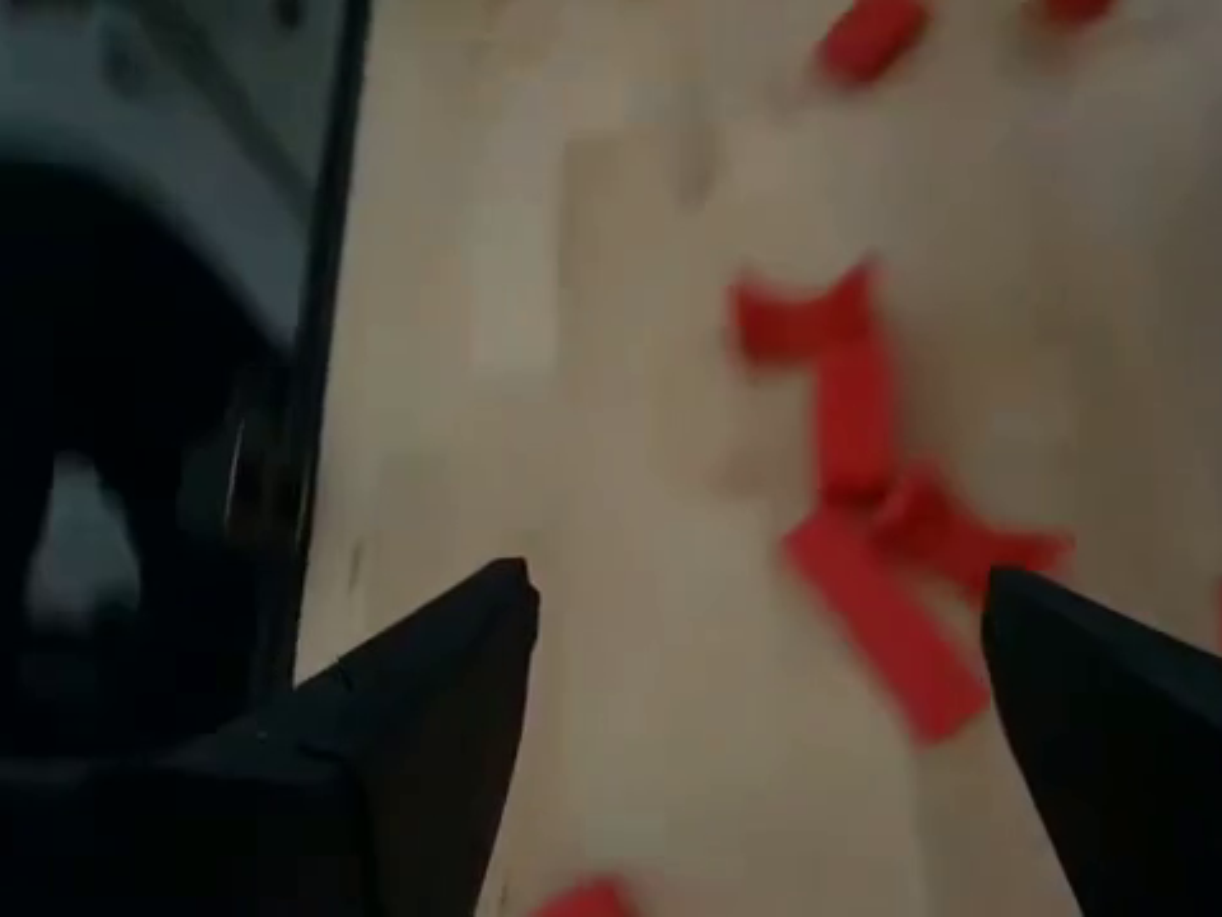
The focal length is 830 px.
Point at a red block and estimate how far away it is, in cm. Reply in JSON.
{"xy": [922, 671], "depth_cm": 29.2}
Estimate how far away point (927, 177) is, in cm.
38.4
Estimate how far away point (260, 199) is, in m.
0.456
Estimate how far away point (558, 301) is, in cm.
39.5
